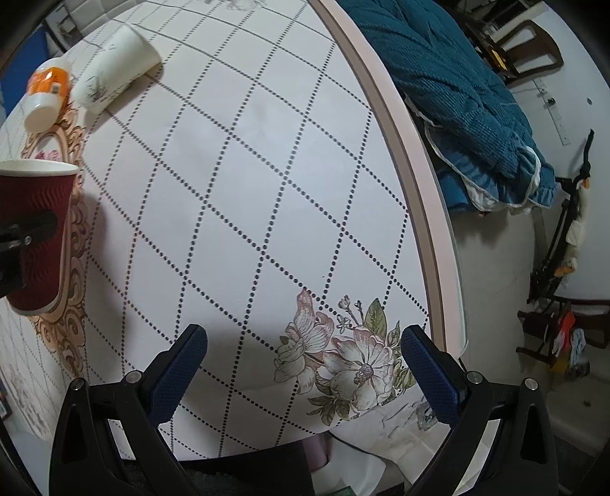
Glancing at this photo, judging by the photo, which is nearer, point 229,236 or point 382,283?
point 229,236

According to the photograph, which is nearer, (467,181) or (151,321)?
(151,321)

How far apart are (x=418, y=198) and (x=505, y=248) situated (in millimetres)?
1557

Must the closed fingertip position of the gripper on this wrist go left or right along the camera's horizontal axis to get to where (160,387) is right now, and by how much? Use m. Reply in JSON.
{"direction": "left", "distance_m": 0.052}

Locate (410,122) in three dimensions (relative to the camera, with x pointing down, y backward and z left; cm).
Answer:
(-14.3, -19.7, -11.2)

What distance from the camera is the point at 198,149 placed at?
17.0cm

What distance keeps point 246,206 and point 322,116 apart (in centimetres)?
10.8

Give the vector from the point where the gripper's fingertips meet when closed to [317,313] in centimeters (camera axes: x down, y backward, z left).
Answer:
(0.9, -6.4, -1.1)

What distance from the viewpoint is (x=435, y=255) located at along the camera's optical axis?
209 millimetres

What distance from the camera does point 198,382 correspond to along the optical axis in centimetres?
17.9

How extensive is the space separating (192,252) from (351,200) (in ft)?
0.453

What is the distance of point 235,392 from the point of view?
185mm

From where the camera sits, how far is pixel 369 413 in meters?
0.532

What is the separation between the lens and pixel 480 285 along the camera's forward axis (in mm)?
1103

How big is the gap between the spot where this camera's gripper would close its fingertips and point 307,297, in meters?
0.062

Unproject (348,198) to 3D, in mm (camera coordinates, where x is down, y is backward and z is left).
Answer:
(-52, -192, -39)

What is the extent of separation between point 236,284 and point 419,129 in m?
0.966

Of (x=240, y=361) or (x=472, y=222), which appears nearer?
(x=240, y=361)

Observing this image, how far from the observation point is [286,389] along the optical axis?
192 mm

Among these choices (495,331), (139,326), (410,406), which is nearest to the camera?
(139,326)

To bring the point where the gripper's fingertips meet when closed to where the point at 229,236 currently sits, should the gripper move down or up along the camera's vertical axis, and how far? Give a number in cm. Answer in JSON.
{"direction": "up", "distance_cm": 5.4}

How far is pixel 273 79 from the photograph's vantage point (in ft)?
0.574

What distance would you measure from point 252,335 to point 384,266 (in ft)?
0.422

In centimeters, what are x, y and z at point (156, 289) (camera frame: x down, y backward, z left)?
(2.5, -17.1, 12.4)

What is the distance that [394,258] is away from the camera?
20.2 cm

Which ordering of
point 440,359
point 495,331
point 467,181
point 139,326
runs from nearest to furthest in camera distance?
point 440,359 < point 139,326 < point 467,181 < point 495,331

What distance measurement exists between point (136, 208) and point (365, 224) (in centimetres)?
20.1
